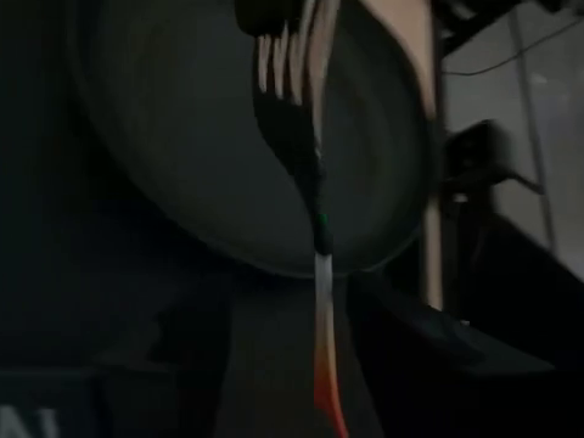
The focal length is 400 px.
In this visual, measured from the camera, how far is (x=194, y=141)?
22.4 cm

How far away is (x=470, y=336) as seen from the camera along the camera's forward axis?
7.1cm

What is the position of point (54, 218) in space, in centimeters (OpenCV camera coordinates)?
(-11.3, 0.0, 17.7)

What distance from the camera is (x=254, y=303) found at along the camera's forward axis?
0.720 feet

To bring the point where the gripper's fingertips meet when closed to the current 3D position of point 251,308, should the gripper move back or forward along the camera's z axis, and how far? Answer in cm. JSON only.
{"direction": "forward", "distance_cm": 10.7}

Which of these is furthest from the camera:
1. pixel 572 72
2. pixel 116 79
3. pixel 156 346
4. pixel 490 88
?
pixel 572 72

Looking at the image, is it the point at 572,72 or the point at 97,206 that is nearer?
the point at 97,206

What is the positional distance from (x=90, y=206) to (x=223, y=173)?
7.5 centimetres

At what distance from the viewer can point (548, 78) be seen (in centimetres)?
271.1

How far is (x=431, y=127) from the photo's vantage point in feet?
1.026

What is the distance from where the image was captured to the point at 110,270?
0.183 metres

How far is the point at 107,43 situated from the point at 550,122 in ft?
9.405

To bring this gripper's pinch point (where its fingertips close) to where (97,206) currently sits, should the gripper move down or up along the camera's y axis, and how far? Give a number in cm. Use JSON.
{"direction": "up", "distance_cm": 2.7}

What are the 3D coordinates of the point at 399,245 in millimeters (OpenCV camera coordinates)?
(68, 17, 259)

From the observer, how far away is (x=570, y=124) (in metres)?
2.633

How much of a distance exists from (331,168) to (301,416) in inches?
6.20

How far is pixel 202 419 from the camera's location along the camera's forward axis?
7.5 centimetres

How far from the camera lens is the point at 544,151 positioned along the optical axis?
2325 mm

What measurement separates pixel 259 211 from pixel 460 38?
62.4 centimetres

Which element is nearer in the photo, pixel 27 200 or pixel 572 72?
pixel 27 200

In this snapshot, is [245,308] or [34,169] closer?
[34,169]

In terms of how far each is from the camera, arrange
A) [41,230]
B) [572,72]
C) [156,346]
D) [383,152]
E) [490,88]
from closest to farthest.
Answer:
[156,346]
[41,230]
[383,152]
[490,88]
[572,72]

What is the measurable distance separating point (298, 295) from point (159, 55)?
0.165 meters

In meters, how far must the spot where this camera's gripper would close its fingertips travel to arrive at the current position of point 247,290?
0.114

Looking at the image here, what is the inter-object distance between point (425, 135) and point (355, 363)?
0.582 feet

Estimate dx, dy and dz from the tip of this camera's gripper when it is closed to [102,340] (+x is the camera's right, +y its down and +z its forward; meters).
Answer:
(-0.087, 0.035, 0.062)

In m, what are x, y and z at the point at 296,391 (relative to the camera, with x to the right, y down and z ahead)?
(0.002, 0.095, 0.216)
